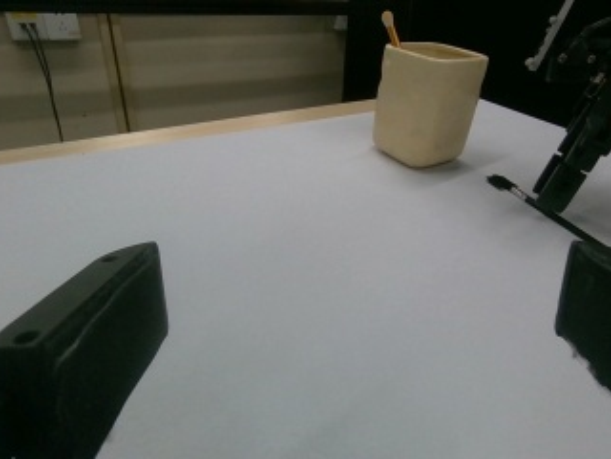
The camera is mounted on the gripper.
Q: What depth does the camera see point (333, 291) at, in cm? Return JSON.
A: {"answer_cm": 26.5}
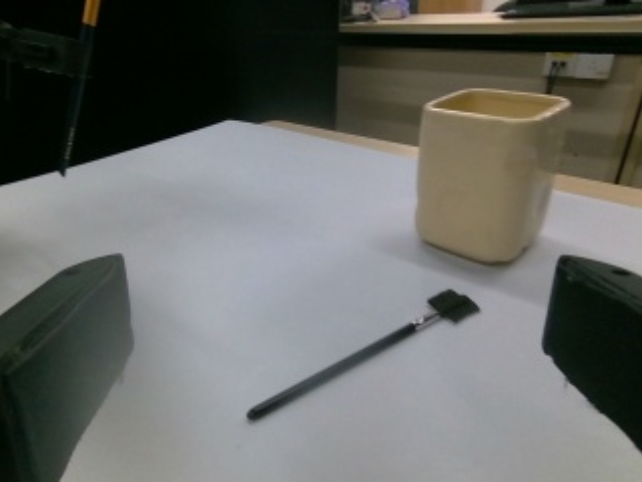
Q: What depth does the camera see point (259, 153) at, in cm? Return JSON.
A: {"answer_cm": 58.6}
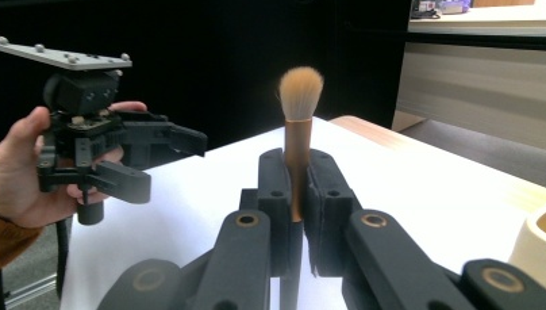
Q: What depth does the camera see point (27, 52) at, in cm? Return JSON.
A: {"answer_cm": 22.2}
